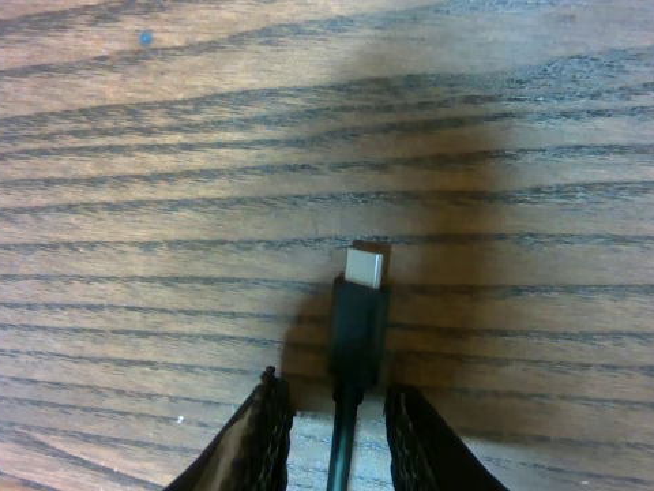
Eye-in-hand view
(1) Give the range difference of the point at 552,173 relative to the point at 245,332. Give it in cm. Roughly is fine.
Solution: -2 cm.
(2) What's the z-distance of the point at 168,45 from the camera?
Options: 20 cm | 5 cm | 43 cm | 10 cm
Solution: 10 cm
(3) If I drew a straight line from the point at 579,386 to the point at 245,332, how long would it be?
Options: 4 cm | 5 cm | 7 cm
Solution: 7 cm
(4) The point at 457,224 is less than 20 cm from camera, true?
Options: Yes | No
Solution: Yes
